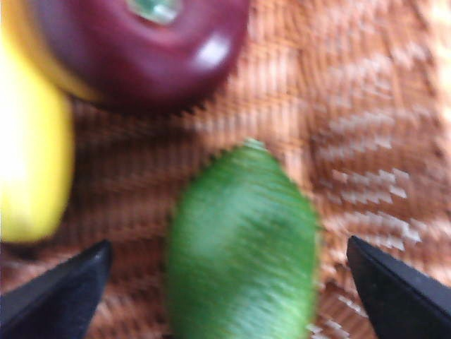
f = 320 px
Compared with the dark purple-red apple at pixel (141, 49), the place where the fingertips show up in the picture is lower.
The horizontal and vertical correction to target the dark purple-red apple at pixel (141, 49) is 23 mm left and 71 mm up.
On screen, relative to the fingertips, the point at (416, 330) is lower.
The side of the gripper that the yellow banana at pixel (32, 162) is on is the left.
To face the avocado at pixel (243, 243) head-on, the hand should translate 3 mm right and 14 mm up.
